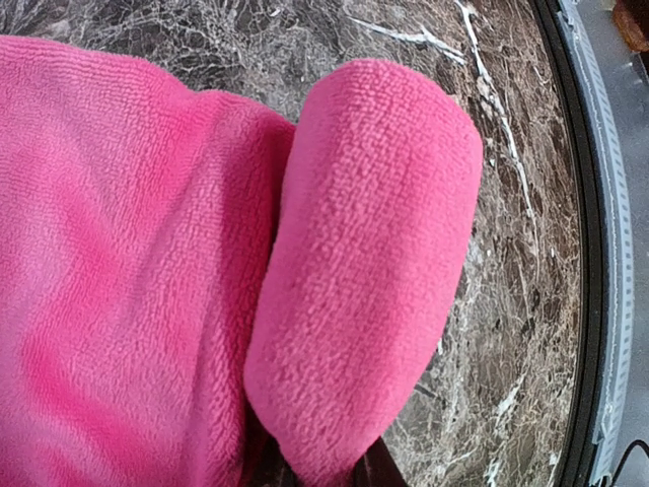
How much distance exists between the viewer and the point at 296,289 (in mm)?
71

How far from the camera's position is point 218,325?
0.083m

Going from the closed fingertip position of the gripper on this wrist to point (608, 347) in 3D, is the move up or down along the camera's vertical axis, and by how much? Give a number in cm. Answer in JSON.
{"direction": "down", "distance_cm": 2.9}

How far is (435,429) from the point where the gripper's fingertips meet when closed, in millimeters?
69

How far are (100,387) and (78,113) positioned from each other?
7.6 cm

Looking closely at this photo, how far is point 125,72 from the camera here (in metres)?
0.080

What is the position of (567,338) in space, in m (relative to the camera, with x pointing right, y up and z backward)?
(0.161, -0.060, -0.177)

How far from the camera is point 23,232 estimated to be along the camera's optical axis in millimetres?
73

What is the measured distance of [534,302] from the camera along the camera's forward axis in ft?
0.536

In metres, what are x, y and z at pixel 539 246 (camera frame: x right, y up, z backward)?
(0.127, -0.001, -0.169)

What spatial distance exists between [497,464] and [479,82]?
21.0 centimetres

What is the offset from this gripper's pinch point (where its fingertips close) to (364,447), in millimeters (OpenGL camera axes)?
(8, 9, 25)

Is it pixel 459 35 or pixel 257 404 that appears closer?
pixel 257 404

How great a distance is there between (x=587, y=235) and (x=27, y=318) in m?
0.304

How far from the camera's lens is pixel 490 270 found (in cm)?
15.0

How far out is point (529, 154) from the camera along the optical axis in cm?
17.5

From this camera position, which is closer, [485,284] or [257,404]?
[257,404]

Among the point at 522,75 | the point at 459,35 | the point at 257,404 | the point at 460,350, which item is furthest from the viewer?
the point at 522,75

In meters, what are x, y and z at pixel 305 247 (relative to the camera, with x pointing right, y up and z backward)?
(-0.002, 0.000, -0.071)

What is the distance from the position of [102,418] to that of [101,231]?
0.052 metres

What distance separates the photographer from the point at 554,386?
16.9 centimetres

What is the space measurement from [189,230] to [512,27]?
258 mm

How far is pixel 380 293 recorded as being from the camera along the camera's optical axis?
7.0cm

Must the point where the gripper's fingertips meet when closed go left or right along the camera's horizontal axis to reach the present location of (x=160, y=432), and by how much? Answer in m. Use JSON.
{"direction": "left", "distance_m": 0.045}

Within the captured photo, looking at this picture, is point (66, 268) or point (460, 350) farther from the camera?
point (460, 350)

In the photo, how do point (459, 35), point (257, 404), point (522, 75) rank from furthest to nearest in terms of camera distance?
point (522, 75), point (459, 35), point (257, 404)

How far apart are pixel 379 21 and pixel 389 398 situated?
15.8 cm
